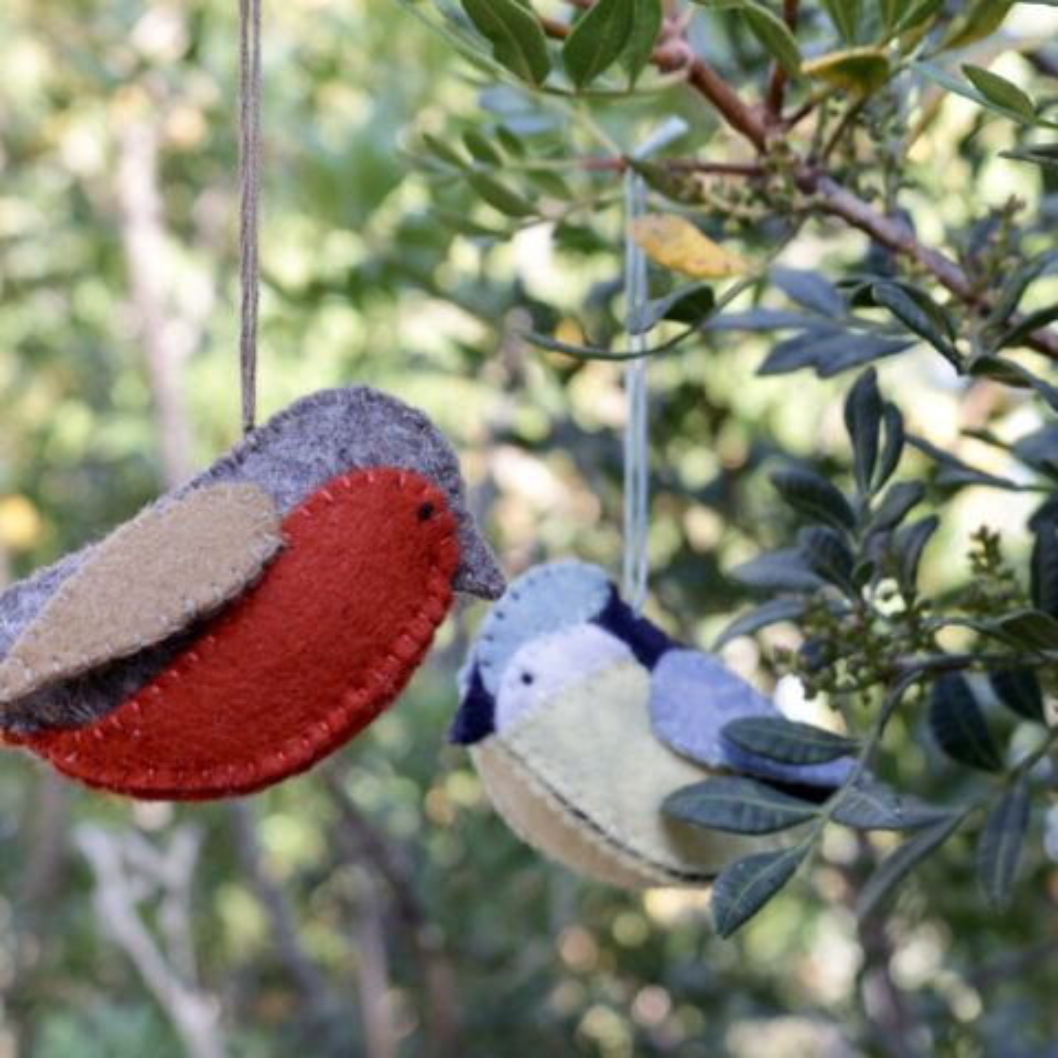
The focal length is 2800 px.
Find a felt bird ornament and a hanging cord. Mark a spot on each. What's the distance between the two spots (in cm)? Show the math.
Felt bird ornament: pixel (607, 730), depth: about 65.7 cm
Hanging cord: pixel (638, 378), depth: about 70.5 cm
Offset across the image: about 8.6 cm
Depth offset = 70.5 - 65.7 = 4.8 cm
Distance = sqrt(offset across the image^2 + depth offset^2) = sqrt(8.6^2 + 4.8^2) = 9.8 cm
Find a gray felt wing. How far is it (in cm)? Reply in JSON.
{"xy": [710, 710], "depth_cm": 66.0}
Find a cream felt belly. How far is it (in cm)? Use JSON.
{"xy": [618, 774], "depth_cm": 65.5}
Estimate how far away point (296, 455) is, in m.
0.61
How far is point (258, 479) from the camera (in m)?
0.61
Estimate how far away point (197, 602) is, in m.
0.58
